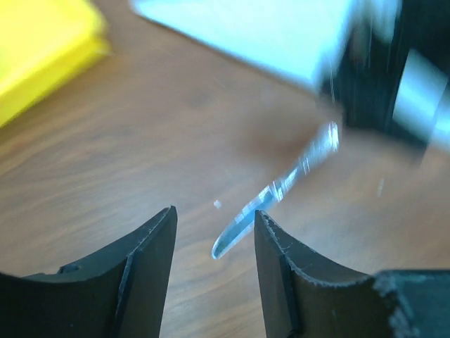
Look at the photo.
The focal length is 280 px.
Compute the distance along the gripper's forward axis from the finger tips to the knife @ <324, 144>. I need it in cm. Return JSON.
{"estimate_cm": 19.5}

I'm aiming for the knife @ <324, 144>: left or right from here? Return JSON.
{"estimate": "right"}

